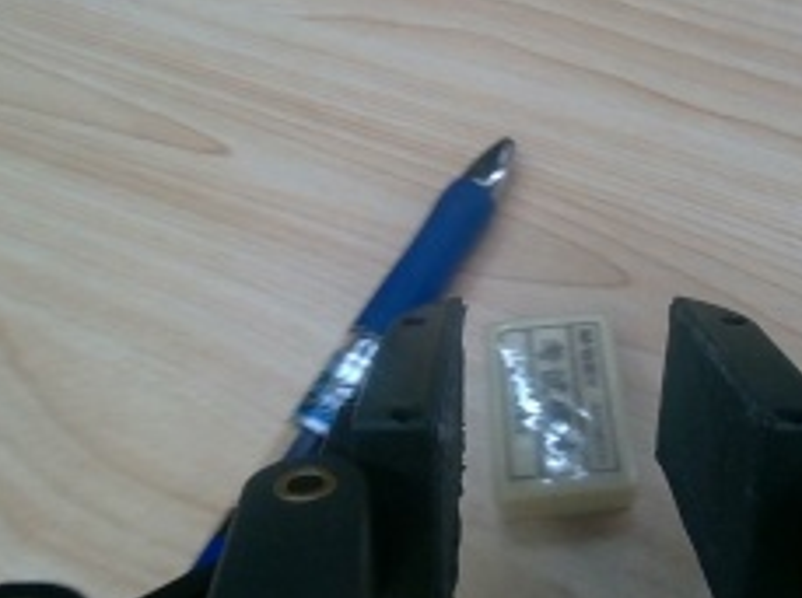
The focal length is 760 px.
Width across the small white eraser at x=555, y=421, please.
19 mm
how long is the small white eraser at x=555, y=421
33 mm
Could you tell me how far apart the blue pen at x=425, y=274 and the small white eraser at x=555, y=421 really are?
41 mm
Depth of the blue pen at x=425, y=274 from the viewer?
146 mm
